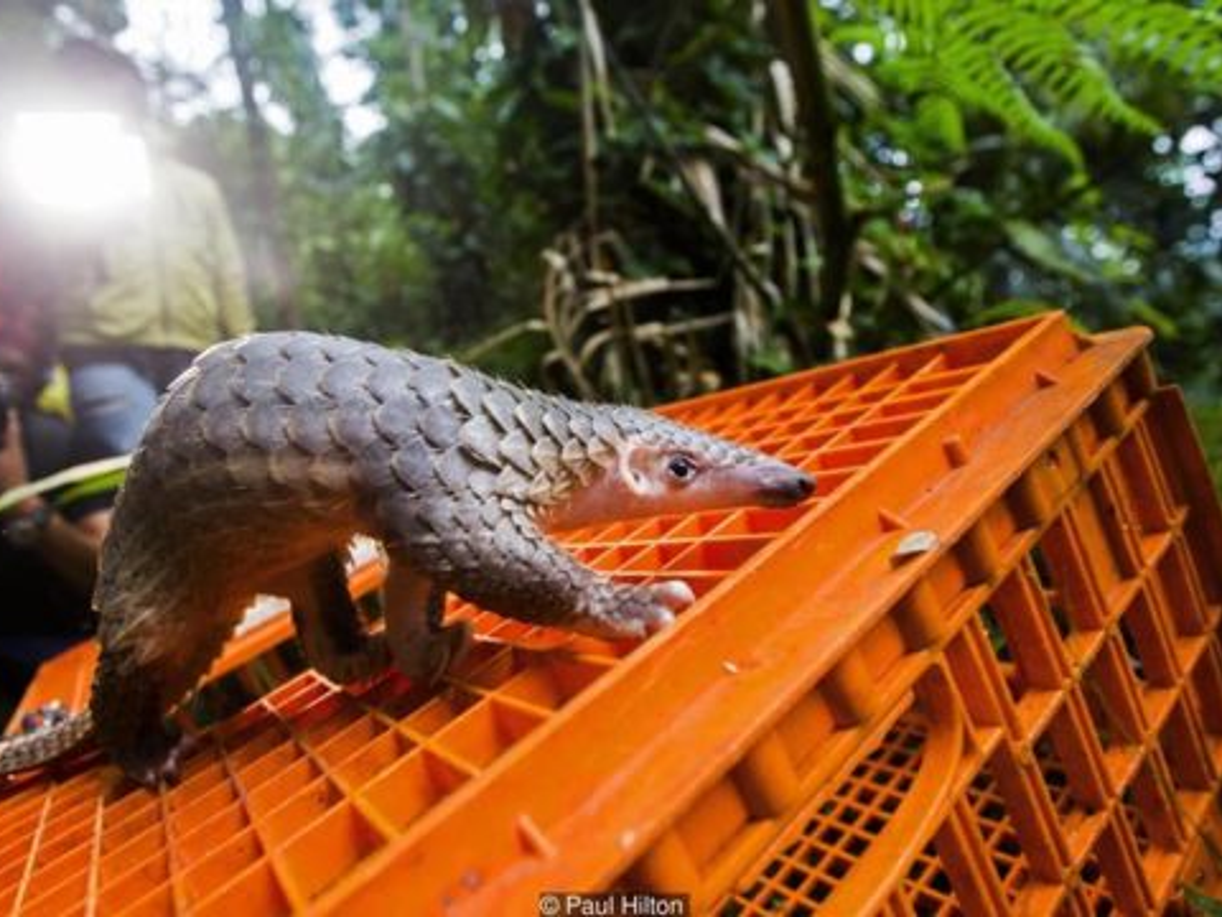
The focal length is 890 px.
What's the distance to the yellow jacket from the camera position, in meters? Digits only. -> 2.01
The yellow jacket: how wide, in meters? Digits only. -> 0.42
